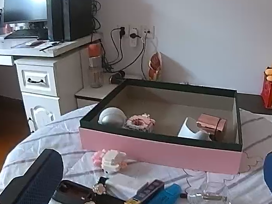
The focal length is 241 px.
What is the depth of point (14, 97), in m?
2.019
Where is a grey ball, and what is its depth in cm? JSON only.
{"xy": [111, 118], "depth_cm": 40.7}
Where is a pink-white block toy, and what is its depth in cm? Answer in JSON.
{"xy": [110, 160], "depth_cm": 35.3}
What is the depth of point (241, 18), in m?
1.350
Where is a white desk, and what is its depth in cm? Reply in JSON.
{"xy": [18, 50], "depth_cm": 114.7}
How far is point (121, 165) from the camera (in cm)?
36.5
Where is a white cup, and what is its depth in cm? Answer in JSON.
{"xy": [191, 130], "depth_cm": 39.9}
